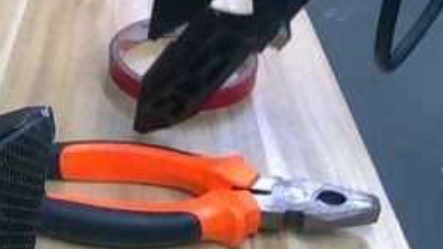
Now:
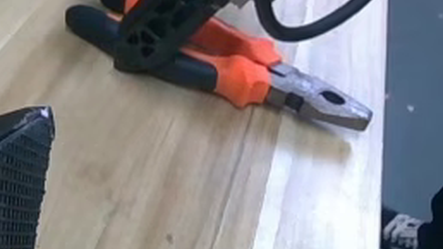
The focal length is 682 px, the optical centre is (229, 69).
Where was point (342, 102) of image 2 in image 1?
[343, 199]
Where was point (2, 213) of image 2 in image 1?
on the gripper
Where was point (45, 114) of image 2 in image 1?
on the gripper
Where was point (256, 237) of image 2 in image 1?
out of view
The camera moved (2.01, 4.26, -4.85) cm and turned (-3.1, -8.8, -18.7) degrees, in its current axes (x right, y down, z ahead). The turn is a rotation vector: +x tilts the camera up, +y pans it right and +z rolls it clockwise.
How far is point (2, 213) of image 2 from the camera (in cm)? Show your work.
In image 1: it moves with the camera, so can't triangulate
Estimated depth ≈ 8.2 cm
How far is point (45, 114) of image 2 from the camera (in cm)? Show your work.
In image 1: it moves with the camera, so can't triangulate
Estimated depth ≈ 10.2 cm
